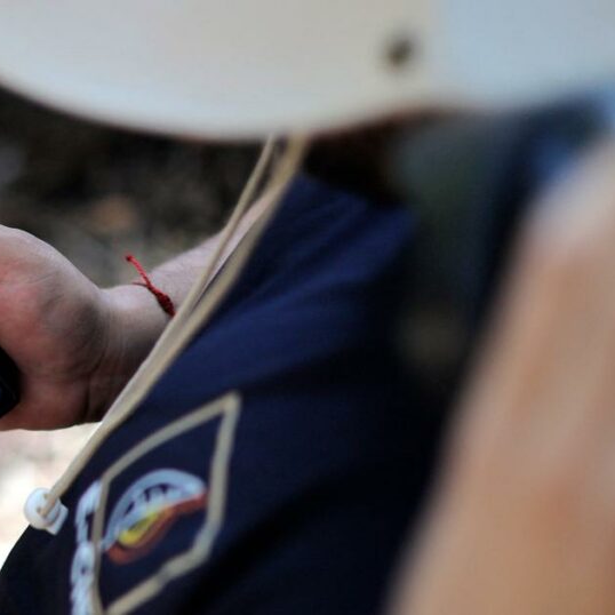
Question: Give me the depth of the hat chin strap.
Answer: 78.9 cm

